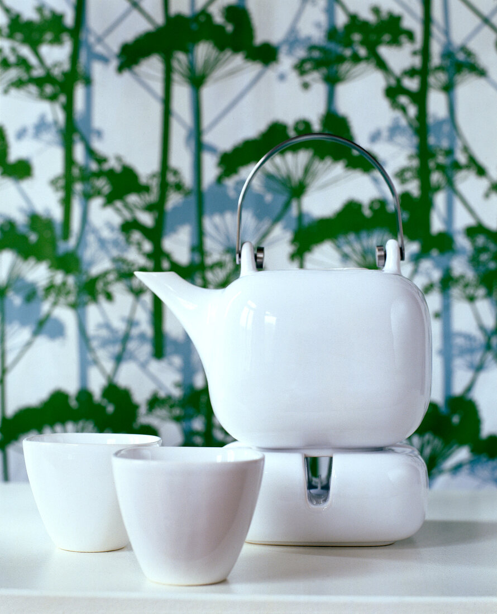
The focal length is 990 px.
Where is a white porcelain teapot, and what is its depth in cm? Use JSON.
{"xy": [310, 345], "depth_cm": 66.0}
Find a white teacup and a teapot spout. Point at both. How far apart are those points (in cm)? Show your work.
White teacup: pixel (187, 509), depth ≈ 56.7 cm
Teapot spout: pixel (186, 306), depth ≈ 73.4 cm
Gap in the image plane ≈ 11.8 cm
Depth gap = 73.4 - 56.7 = 16.7 cm
Straight-line distance = sqrt(gap in the image plane^2 + depth gap^2) = sqrt(11.8^2 + 16.7^2) = 20.4 cm
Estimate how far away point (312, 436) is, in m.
0.675
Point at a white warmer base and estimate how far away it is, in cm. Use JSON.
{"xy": [347, 497], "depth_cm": 66.9}
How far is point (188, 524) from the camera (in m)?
0.568
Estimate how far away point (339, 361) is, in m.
0.660
